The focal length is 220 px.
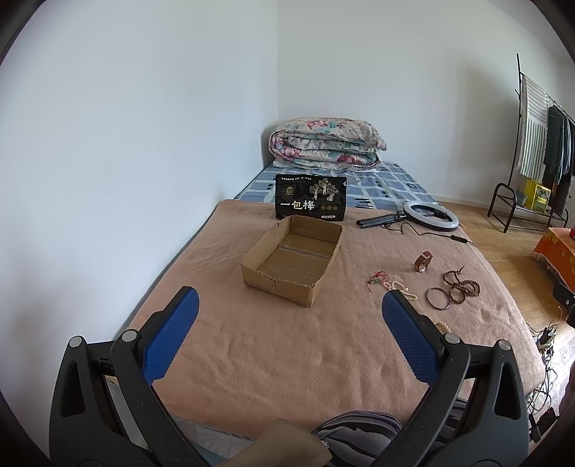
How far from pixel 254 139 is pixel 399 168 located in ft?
3.586

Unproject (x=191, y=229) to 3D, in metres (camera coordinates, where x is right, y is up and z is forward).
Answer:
(-0.306, -0.007, 0.658)

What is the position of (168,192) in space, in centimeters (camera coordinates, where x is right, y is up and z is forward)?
(-32.0, 9.2, 52.4)

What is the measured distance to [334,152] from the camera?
1.315 meters

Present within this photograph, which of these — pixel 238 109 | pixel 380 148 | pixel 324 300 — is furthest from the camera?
pixel 380 148

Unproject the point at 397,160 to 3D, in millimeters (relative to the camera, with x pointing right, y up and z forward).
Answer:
(938, 572, 1691)

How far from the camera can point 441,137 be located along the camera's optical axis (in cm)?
149.9

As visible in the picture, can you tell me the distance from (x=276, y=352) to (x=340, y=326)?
0.422 feet

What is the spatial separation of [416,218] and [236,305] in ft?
2.222

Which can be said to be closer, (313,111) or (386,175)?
(386,175)

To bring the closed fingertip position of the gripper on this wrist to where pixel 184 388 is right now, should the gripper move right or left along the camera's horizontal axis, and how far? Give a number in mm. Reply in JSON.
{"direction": "left", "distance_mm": 169}

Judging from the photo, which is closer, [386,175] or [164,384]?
[164,384]

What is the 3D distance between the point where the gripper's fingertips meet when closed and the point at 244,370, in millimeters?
274

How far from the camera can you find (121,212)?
36.9 centimetres

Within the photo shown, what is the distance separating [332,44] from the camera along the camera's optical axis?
4.265 ft

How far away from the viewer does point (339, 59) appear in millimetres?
1365

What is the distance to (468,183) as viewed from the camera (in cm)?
161.3

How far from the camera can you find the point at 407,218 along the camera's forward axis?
754 millimetres

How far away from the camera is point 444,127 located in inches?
56.98

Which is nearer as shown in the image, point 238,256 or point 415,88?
point 238,256

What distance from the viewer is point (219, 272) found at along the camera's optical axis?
514mm

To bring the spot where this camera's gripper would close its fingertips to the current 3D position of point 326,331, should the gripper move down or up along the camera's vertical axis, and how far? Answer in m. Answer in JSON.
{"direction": "down", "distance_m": 0.159}

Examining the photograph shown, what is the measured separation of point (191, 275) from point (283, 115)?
1.572 metres

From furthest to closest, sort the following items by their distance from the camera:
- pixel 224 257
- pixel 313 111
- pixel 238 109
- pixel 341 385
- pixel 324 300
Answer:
pixel 313 111 → pixel 238 109 → pixel 224 257 → pixel 324 300 → pixel 341 385

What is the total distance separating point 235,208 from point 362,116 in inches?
54.17

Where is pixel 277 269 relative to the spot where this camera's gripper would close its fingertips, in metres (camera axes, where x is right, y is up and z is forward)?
(-0.025, -0.067, 0.392)

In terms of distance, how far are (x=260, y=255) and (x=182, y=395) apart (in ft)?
1.190
